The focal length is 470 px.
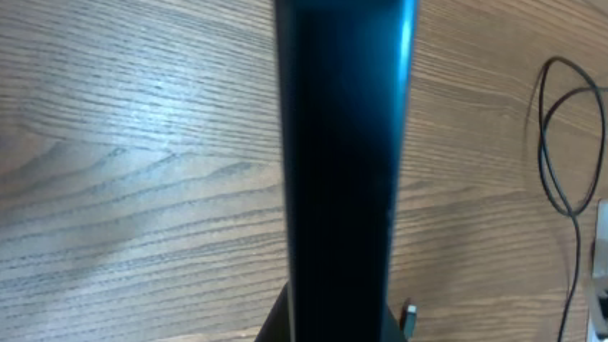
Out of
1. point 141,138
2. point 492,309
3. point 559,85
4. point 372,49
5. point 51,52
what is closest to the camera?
point 372,49

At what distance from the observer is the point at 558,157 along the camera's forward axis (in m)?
0.56

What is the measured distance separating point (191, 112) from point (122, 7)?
7.4cm

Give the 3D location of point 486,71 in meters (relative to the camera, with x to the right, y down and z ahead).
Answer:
(0.190, -0.104, 0.467)

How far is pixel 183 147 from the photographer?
309 millimetres

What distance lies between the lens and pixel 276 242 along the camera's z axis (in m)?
0.35

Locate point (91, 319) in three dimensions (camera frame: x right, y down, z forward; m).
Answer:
(-0.124, 0.087, 0.291)

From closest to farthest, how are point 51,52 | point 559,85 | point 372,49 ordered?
point 372,49 < point 51,52 < point 559,85

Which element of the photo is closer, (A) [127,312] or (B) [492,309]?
(A) [127,312]

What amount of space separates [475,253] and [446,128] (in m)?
0.14

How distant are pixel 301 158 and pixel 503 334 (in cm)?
55.5

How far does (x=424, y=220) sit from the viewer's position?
43.5cm

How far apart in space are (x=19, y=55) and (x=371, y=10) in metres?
0.27

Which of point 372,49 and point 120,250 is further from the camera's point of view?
point 120,250

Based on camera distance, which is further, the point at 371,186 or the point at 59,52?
the point at 59,52

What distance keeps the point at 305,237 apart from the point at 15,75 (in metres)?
0.26

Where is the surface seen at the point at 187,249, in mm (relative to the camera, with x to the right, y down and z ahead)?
(-75, 51, 318)

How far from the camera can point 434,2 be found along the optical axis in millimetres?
419

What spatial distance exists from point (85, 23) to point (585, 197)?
24.05 inches

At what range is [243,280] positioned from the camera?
341 mm

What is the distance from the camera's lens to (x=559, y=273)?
22.72 inches

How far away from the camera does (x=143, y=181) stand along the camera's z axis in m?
0.30

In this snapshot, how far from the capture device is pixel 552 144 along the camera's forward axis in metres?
0.55
